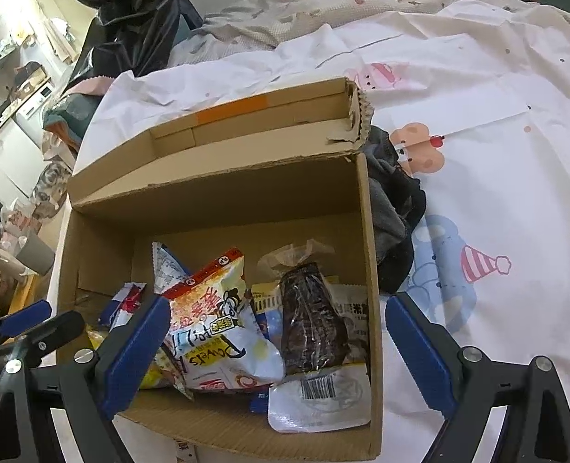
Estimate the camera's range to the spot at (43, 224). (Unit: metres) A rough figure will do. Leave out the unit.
1.67
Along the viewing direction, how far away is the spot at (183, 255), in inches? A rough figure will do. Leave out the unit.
12
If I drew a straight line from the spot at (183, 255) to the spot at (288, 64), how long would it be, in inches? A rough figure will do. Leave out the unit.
21
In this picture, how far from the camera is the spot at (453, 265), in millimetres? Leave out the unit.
231
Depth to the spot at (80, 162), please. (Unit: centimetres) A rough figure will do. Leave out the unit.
44
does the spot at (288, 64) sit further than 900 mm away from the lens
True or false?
false
